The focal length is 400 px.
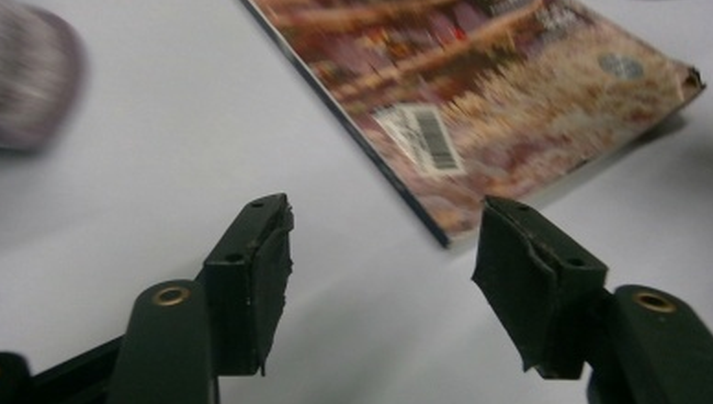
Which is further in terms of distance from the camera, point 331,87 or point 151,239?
point 331,87

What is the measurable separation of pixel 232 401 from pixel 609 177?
185mm

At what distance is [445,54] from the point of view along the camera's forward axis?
21.1cm

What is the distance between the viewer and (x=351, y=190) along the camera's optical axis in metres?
0.156

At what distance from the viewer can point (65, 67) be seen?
0.513 ft

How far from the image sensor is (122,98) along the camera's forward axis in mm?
162

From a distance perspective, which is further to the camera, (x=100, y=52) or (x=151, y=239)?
(x=100, y=52)

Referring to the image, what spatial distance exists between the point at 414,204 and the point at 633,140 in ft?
0.433

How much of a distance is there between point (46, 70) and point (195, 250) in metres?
0.099

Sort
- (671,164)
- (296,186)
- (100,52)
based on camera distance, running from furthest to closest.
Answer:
(671,164), (100,52), (296,186)

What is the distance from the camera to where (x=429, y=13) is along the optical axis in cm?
23.1

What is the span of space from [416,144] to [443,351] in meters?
0.083

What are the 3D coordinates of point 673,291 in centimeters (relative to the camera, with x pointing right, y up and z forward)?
(12.2, -3.4, 15.6)

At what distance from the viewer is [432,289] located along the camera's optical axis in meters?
0.137

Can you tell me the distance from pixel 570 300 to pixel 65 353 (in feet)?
0.401

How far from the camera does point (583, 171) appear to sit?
0.188 m

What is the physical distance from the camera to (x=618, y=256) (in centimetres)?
16.1

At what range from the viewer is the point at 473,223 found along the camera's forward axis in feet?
0.490

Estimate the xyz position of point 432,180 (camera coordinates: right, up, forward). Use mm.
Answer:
(30, 8, 158)

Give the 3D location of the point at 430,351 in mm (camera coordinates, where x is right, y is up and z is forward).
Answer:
(23, -46, 124)

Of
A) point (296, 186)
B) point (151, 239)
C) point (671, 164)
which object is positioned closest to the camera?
point (151, 239)

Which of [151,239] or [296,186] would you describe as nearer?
[151,239]

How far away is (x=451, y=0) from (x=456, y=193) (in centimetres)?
15.0
